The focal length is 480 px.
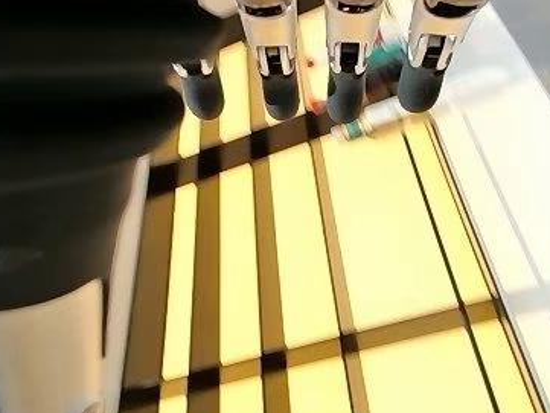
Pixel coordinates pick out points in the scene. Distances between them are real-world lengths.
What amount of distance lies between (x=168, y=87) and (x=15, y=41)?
20 mm

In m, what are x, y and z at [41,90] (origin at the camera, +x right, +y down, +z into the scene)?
(-0.030, -0.015, 0.064)

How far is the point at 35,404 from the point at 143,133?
1.83 inches

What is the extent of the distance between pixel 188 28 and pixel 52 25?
0.017 m

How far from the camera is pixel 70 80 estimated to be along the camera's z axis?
6.4 centimetres

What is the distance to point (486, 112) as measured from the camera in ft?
0.926

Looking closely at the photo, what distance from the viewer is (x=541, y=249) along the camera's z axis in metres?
0.119

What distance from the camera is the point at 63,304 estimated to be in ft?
0.271

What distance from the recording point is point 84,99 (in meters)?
0.065

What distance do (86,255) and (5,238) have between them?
0.013 meters

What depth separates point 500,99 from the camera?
235 mm

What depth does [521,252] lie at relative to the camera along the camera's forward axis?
0.419 feet

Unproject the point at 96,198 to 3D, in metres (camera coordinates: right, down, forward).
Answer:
(-0.028, -0.001, 0.077)

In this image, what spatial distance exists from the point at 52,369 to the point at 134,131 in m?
0.042

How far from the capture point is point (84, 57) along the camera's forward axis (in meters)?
0.064

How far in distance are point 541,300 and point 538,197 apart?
3.2 cm

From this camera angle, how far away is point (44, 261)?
78mm

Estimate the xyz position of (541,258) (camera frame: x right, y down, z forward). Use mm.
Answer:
(67, 13, 121)
